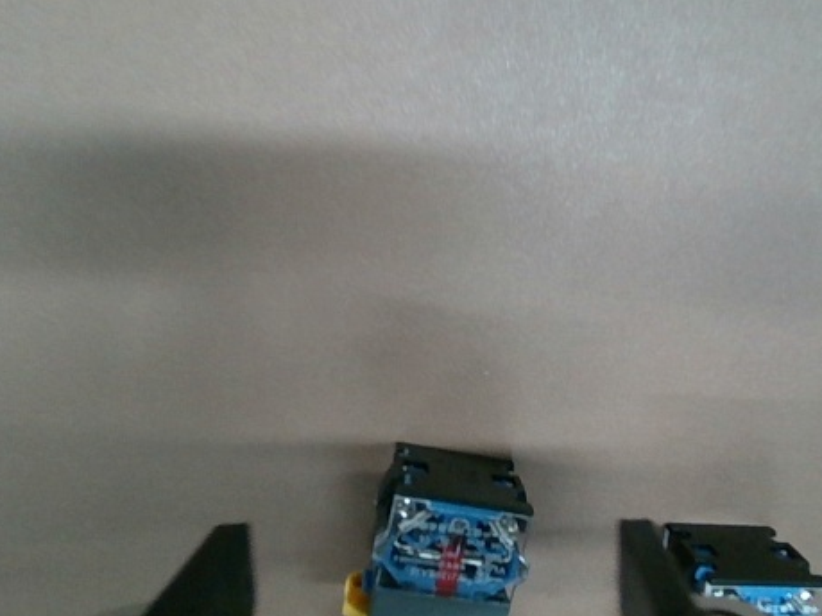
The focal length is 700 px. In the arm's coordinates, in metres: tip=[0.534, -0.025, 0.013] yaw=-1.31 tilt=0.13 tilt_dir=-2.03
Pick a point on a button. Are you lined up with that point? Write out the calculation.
Button: at (448, 545)
Going straight down, the gripper lands at: (435, 539)
Offset right in the image ≈ 0.003 m
Offset up in the image ≈ 0.002 m
Image right, in the arm's axes = (cos(yaw), sin(yaw)) = (cos(-1.31), sin(-1.31)) = (0.258, -0.966)
Image up, in the arm's axes = (-sin(yaw), cos(yaw)) = (0.966, 0.258)
Move = offset right × image right + offset up × image up = 0.003 × (0.258, -0.966) + 0.002 × (0.966, 0.258) = (0.003, -0.002) m
Target = tip + move = (0.534, -0.025) + (0.003, -0.002) = (0.537, -0.027) m
Length of the move = √(0.003² + (-0.002)²) = 0.004 m
Lined up (within 0.02 m)? 0.004 < 0.02, so yes
